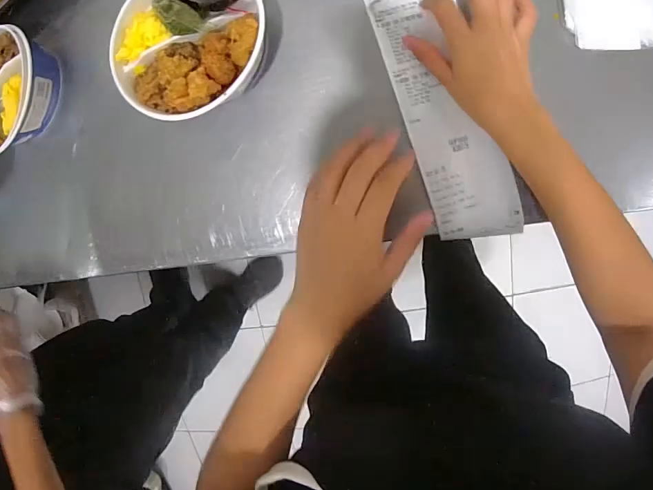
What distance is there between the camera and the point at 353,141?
30.9cm

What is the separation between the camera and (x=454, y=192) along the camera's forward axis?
0.351 metres

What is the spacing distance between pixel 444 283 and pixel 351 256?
1.809ft

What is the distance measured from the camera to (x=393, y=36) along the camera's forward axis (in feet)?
1.096

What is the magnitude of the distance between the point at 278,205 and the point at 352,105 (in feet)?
0.356

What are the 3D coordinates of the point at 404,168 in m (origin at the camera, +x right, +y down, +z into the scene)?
(0.057, -0.057, 0.308)

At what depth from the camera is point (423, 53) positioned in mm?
326

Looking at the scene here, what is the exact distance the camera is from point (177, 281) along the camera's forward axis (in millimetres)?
1232

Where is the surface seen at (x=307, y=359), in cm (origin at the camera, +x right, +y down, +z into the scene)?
(-1.6, 8.3, 30.5)

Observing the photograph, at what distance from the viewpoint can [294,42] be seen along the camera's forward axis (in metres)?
0.344

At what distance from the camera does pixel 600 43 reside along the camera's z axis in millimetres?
302

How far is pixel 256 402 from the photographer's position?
31.7 centimetres

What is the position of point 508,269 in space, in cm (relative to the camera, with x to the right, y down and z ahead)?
(56.1, 7.6, 123.2)

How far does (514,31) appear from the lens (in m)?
0.284

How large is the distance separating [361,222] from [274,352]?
0.390ft
